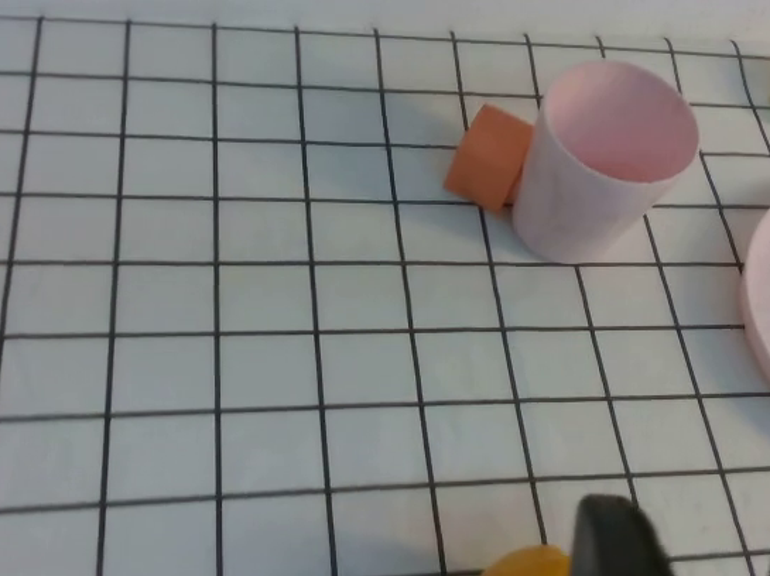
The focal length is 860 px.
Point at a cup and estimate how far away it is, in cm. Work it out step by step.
Pixel: (616, 140)
Endpoints: (515, 231), (664, 82)
Size in pixels = √((664 − 515)² + (231 − 82)²) = 211 px
Actual size ≈ 10.4 cm
Distance = focal length × actual size ÷ size in pixels = 860 × 10.4 ÷ 211 = 42.4 cm
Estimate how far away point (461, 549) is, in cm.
37.3
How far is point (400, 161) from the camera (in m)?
0.475
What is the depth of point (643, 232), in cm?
48.9
